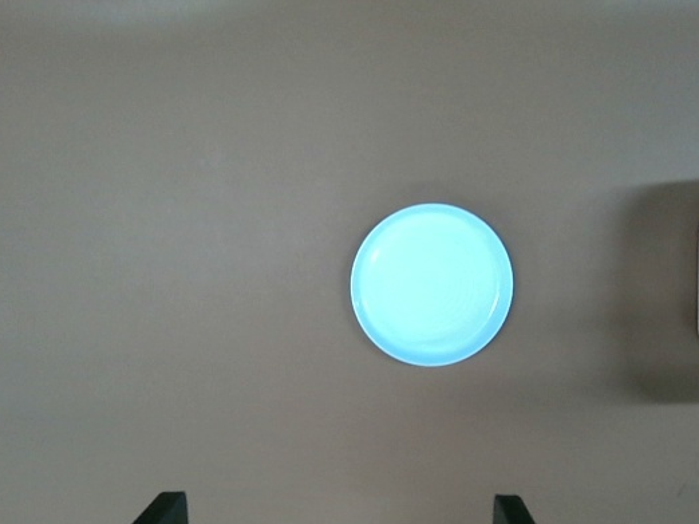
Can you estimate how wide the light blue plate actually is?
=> 7.4 inches
